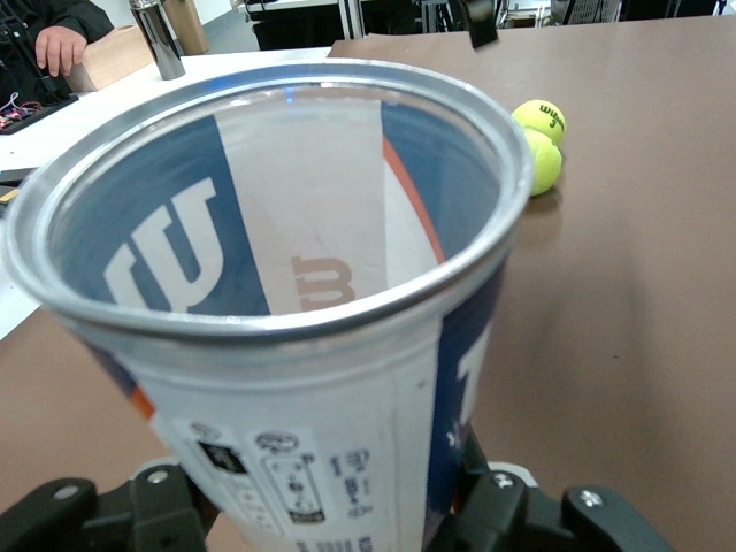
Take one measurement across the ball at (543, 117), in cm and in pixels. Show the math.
Physical size ≈ 5.9 cm
Edges: (521, 105), (564, 129)
Size in the image = √((564 − 521)² + (129 − 105)²) = 49 px
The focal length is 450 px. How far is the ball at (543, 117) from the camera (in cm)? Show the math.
Depth = focal length × physical size ÷ size in the image = 450 × 5.9 ÷ 49 = 54.2 cm
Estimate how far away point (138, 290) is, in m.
0.116
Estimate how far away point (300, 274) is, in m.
0.159
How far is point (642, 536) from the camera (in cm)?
9.1
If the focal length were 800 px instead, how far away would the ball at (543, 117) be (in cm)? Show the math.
Depth = focal length × physical size ÷ size in the image = 800 × 5.9 ÷ 49 = 96.3 cm
